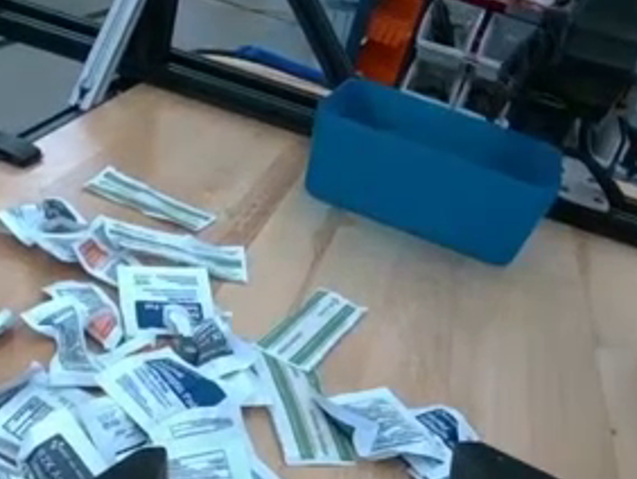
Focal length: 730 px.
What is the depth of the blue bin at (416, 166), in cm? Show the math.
Actual size ≈ 17.7 cm
Edges: (314, 126), (544, 213)
Apparent size = sqrt((544 - 314)^2 + (213 - 126)^2) = 246 px
Depth = focal length * actual size / apparent size = 730 * 17.7 / 246 = 52.5 cm
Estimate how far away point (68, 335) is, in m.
0.362
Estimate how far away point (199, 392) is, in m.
0.338
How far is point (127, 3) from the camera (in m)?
0.636
